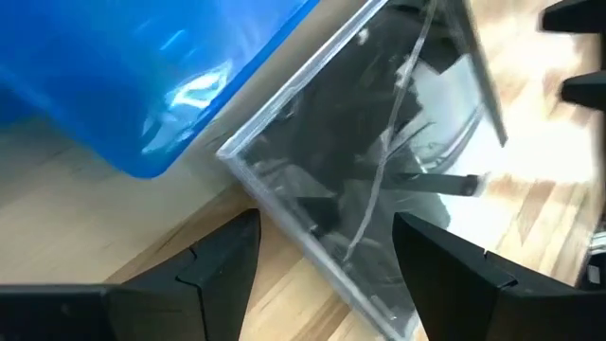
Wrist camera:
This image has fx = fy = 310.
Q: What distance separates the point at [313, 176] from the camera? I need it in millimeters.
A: 114
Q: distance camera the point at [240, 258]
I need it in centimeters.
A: 8.0
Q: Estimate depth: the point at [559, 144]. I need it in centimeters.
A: 32.5
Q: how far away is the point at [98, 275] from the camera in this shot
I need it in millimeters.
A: 84
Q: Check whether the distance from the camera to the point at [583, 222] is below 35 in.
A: Yes.
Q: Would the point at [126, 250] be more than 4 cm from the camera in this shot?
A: Yes.
